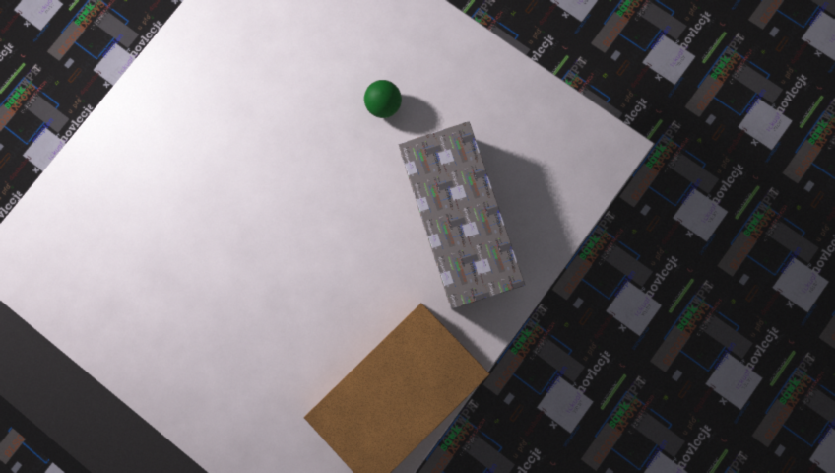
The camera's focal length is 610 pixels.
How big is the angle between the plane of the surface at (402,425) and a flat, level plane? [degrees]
0
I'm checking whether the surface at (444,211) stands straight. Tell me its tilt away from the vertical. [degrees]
90
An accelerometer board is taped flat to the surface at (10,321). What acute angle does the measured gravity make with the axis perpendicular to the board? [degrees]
90
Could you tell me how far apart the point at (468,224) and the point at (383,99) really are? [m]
0.232
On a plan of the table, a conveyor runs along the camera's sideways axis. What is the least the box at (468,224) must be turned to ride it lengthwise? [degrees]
72
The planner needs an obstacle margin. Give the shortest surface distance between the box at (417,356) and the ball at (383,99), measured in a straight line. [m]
0.290
